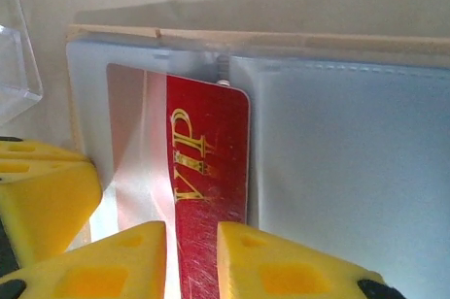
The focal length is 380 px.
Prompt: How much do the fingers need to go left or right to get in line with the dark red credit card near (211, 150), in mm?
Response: 5 to the right

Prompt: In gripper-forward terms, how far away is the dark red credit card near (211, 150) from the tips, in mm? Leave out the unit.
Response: 18

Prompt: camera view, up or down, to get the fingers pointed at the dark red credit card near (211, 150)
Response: up

